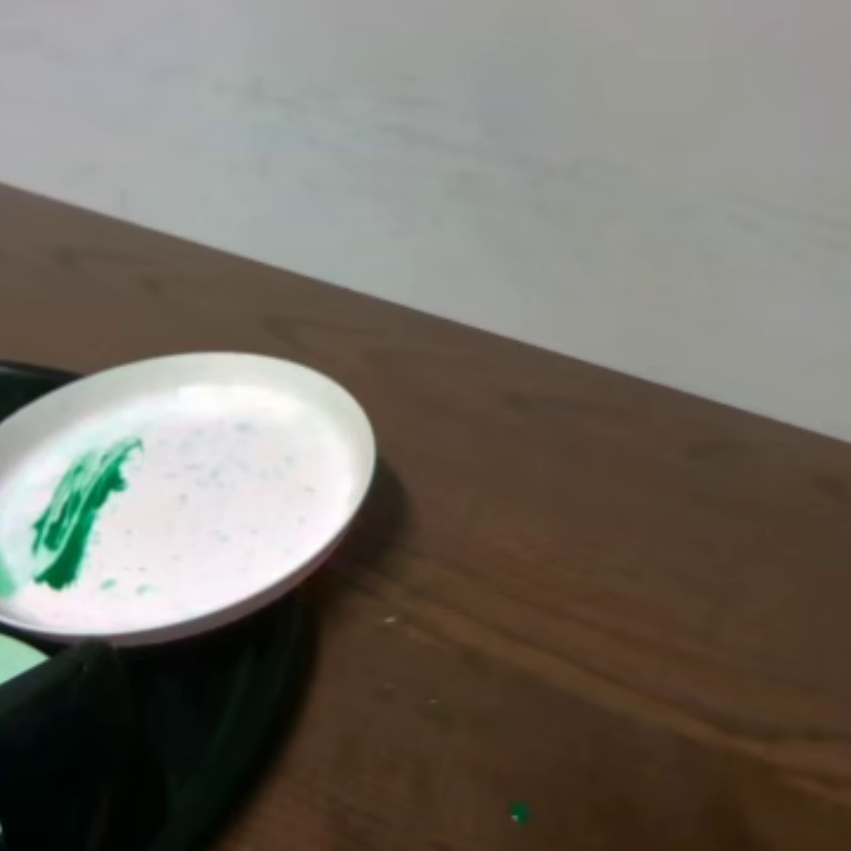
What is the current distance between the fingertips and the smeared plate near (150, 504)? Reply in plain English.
Distance is 11.4 inches.
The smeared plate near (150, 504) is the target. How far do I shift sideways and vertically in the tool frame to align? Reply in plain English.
The gripper should go 6.1 inches to the left and 4.1 inches down.
